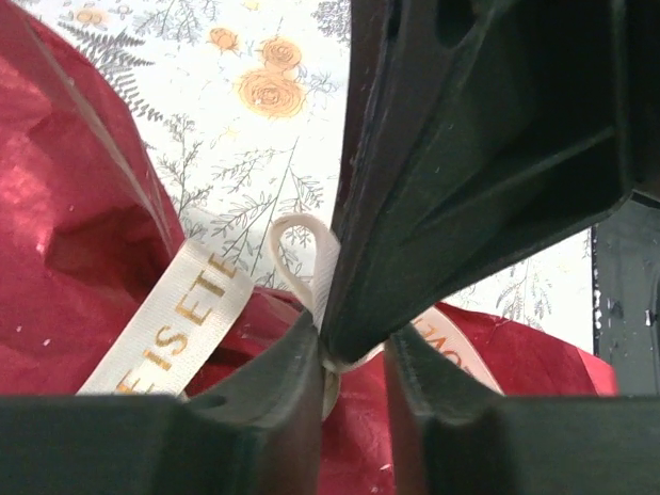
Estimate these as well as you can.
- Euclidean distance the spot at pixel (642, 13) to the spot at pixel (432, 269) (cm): 6
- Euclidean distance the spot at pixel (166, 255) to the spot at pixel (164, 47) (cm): 19
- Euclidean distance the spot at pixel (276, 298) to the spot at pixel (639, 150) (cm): 13
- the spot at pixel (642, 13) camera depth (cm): 7
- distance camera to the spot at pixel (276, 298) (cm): 18
